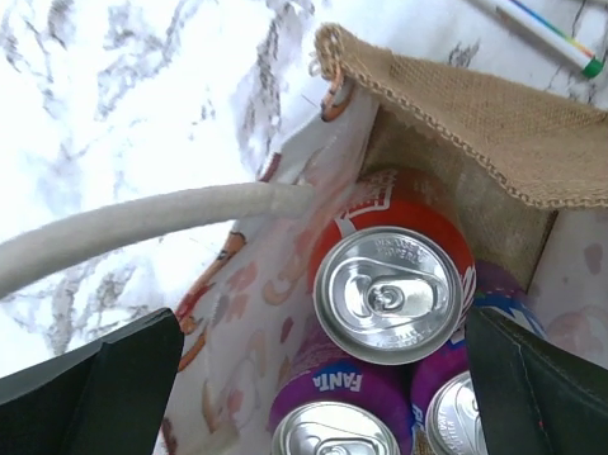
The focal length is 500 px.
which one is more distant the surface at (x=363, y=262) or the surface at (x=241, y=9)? The surface at (x=241, y=9) is farther.
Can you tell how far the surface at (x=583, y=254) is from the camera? Somewhere near 0.228 m.
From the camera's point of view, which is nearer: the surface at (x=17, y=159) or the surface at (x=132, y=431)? The surface at (x=132, y=431) sits closer.
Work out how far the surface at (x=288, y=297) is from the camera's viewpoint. 0.255 m or so.
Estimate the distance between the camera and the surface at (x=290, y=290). Maybe 0.254 m.
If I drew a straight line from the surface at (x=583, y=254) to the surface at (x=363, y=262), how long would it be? Roughly 0.124 m in a straight line.
